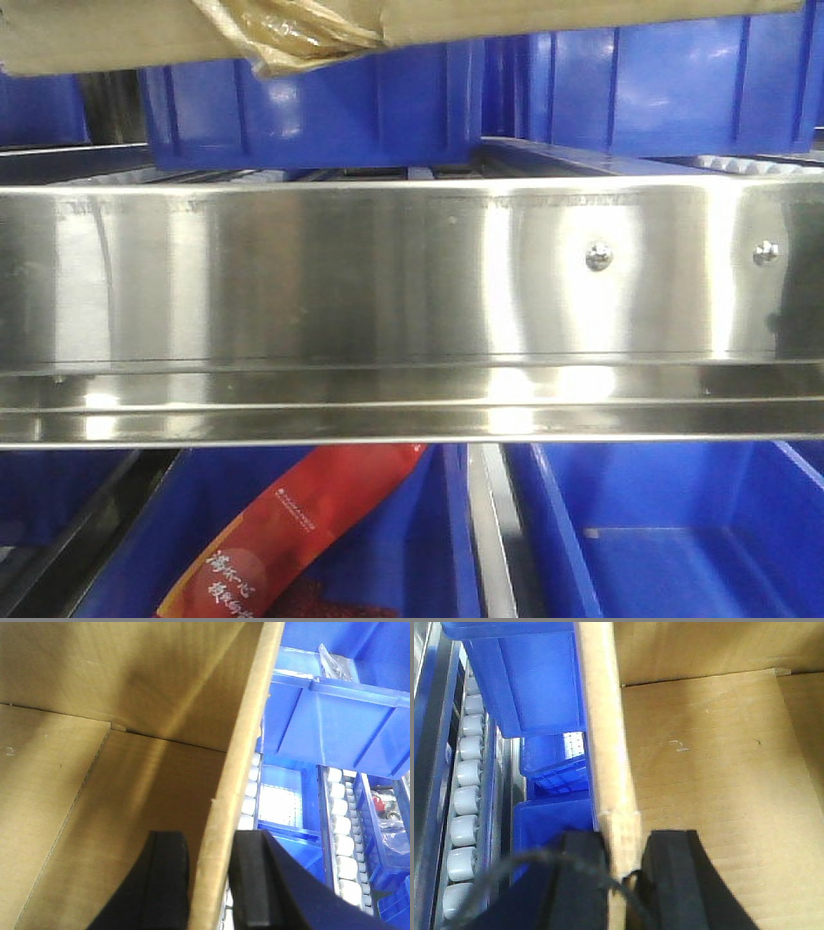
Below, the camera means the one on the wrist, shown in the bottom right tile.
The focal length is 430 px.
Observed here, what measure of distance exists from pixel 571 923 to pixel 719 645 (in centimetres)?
25.1

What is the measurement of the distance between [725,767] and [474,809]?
0.324 meters

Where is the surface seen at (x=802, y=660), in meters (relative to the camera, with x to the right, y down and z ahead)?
(0.141, -0.089, 0.324)

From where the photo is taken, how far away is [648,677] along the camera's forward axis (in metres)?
0.310

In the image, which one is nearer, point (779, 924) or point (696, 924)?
point (696, 924)

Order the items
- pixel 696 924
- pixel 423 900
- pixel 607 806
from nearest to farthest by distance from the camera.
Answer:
pixel 696 924 → pixel 607 806 → pixel 423 900

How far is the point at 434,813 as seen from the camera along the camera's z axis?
1.533 feet

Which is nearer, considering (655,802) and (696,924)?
(696,924)

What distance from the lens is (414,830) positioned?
0.449 meters

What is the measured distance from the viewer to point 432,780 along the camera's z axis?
476 millimetres

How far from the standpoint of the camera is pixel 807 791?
12.22 inches

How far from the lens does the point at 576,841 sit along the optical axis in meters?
0.106

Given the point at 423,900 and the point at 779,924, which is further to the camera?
the point at 423,900

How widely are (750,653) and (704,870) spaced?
0.815ft

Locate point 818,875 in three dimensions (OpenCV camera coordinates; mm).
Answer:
(134, 66, 298)

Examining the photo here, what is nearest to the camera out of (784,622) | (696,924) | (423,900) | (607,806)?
(696,924)

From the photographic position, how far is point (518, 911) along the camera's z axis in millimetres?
81

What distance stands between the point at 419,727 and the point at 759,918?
1.353 feet

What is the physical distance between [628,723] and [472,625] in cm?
16.9

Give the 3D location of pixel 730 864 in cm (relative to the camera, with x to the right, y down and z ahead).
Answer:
(7.1, 5.6, 28.0)

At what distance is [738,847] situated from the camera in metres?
0.290

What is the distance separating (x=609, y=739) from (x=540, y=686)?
0.371 metres

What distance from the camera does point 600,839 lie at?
0.106 metres
